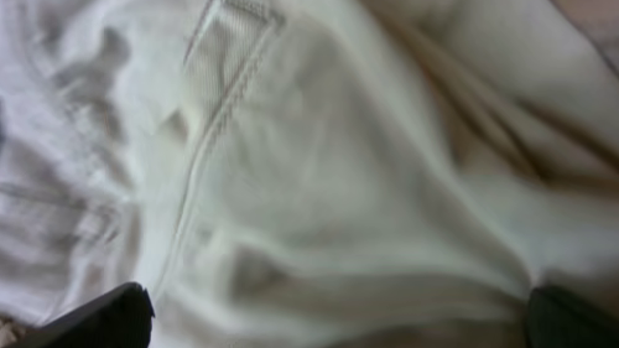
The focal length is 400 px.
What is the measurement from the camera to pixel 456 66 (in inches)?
5.49

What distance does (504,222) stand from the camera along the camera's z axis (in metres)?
0.122

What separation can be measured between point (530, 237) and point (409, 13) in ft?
0.299

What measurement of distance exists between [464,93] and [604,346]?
9.0cm

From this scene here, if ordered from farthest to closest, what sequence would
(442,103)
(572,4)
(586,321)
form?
(442,103) → (572,4) → (586,321)

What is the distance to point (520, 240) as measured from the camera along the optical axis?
0.392ft

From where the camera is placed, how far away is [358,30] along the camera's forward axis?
0.153 metres

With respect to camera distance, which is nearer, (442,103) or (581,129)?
(581,129)

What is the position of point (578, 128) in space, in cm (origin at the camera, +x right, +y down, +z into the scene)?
(8.1, -1.4, 11.5)

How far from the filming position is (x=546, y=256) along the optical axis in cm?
11.5

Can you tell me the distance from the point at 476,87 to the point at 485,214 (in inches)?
1.72

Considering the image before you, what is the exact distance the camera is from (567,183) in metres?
0.115

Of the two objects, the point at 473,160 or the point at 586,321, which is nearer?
the point at 586,321

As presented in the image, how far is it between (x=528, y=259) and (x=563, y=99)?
0.050 meters

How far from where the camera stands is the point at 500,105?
0.416 ft

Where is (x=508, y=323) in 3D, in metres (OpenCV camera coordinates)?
(0.065, 0.049, 0.127)

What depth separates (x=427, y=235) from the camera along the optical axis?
0.137 metres
